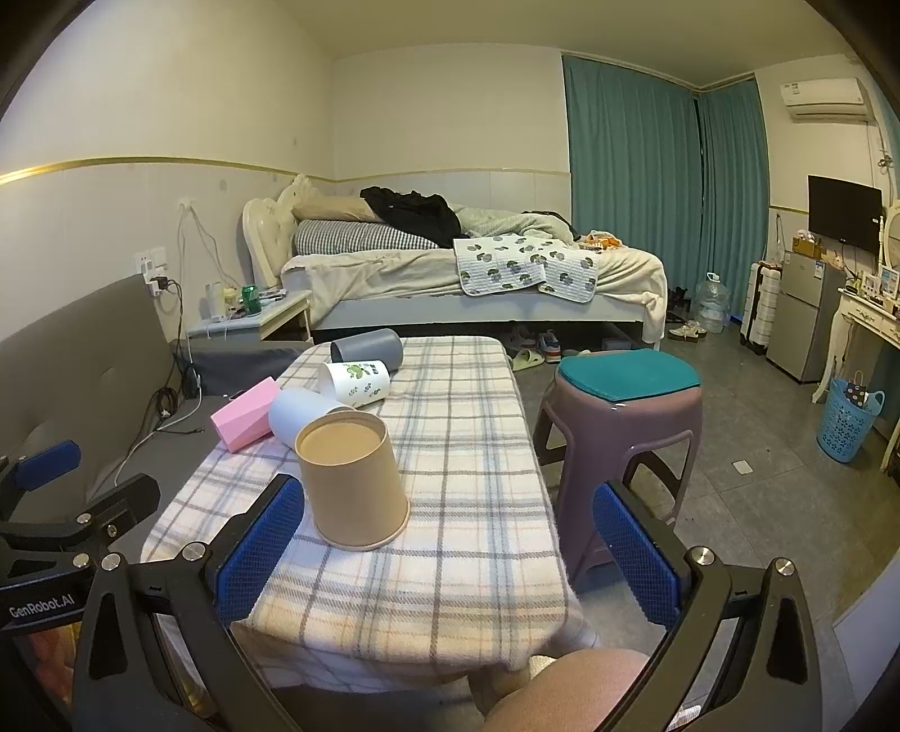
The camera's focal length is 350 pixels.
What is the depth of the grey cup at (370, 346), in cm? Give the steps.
Real size ≈ 10.7 cm
Opposite edges: (334, 341), (402, 352)
Size in the image = √((402 - 334)² + (352 - 341)²) = 69 px
Distance from the camera = focal length · real size / size in the image = 350 · 10.7 / 69 = 54.3 cm
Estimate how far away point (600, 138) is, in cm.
239.0
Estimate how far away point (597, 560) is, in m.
0.621
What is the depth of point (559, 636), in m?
0.188
